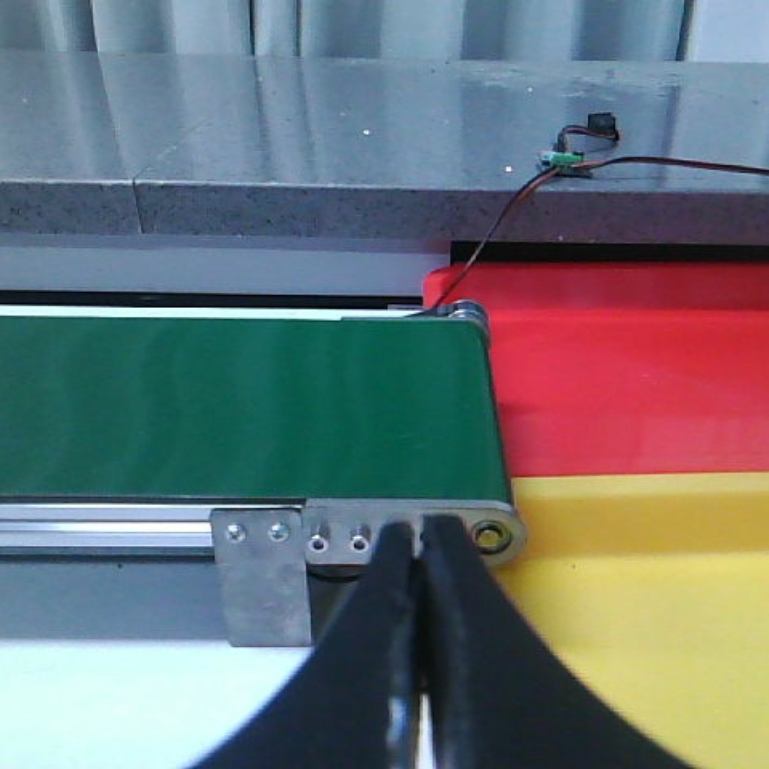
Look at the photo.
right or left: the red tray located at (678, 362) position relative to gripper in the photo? Right
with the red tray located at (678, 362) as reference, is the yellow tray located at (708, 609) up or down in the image Down
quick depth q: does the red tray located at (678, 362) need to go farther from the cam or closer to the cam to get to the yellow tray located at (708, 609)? Closer
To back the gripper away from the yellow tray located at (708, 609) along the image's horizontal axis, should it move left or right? Left
